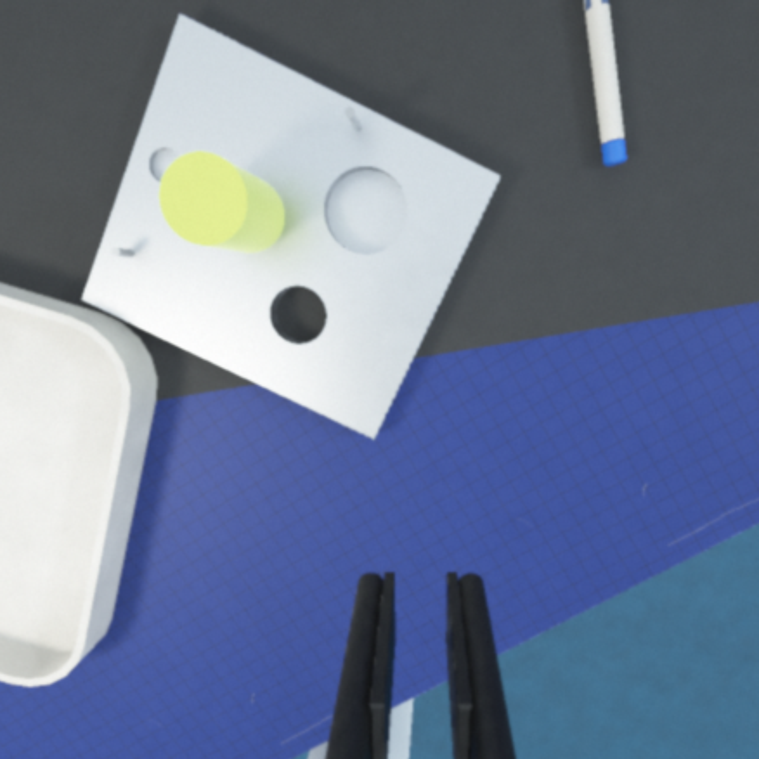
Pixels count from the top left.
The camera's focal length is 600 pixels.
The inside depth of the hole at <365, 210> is 10 millimeters.
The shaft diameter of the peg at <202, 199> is 37 millimeters.
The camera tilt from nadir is 11°.
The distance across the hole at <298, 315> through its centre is 30 millimeters.
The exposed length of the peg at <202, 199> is 58 millimeters.
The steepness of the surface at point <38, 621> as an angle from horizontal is 0°.
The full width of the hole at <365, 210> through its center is 42 millimeters.
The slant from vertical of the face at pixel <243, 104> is 90°.
